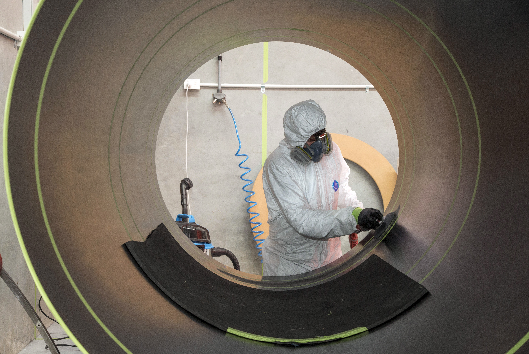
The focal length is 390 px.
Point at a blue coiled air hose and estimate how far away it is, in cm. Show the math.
Location: (246, 190)
Edges: (224, 101), (262, 261)
Size in pixels = √((262 - 224)² + (261 - 101)²) = 164 px
Actual size ≈ 113.7 cm
Distance from the camera = focal length × actual size / size in pixels = 390 × 113.7 / 164 = 270.4 cm
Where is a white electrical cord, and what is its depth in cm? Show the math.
Location: (187, 131)
Edges: (188, 84), (190, 214)
Size in pixels = √((190 - 188)² + (214 - 84)²) = 130 px
Actual size ≈ 93.6 cm
Distance from the camera = focal length × actual size / size in pixels = 390 × 93.6 / 130 = 280.8 cm
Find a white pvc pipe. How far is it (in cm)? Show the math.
Location: (282, 85)
Edges: (200, 84), (373, 87)
Size in pixels = √((373 - 200)² + (87 - 84)²) = 173 px
Actual size ≈ 122.7 cm
Distance from the camera = focal length × actual size / size in pixels = 390 × 122.7 / 173 = 276.6 cm
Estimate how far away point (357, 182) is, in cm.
274.7
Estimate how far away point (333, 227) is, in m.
1.68
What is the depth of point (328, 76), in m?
2.84
